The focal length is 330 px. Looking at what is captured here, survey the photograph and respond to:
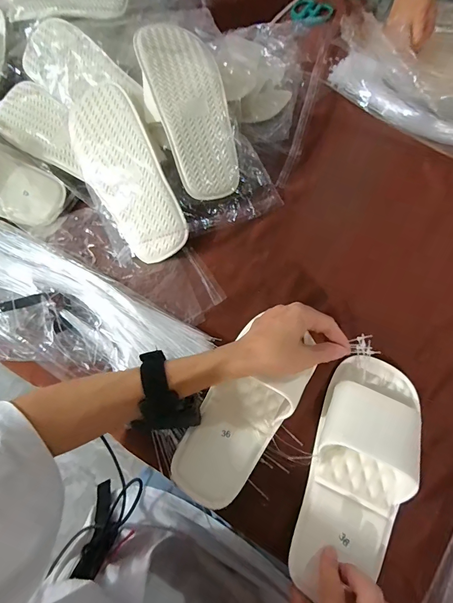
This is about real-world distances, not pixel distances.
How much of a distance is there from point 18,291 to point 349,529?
47.5 centimetres

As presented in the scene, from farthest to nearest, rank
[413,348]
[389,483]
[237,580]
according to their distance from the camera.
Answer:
[237,580], [413,348], [389,483]

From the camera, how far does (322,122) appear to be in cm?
58.1

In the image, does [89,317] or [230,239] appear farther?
[230,239]

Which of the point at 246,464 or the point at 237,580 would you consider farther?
the point at 237,580

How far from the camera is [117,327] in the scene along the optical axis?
0.412 metres

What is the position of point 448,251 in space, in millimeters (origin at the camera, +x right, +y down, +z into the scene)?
(314, -71, 474)

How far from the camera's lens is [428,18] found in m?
0.621

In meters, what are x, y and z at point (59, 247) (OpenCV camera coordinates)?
(-0.249, -0.081, 0.499)

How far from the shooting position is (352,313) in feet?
1.422

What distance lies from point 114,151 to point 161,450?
16.16 inches

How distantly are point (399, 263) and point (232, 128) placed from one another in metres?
0.310

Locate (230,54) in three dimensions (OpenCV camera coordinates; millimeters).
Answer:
(6, -399, 543)

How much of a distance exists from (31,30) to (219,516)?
83.6 centimetres

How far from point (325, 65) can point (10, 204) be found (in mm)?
600

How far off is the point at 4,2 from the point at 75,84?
20.5cm

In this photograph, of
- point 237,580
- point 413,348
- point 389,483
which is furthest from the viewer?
point 237,580

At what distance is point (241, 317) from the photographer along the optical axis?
437 mm

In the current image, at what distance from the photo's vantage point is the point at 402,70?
0.563 m

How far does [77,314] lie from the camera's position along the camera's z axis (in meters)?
0.427

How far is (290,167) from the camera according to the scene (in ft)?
1.770

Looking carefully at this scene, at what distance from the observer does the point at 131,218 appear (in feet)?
1.564
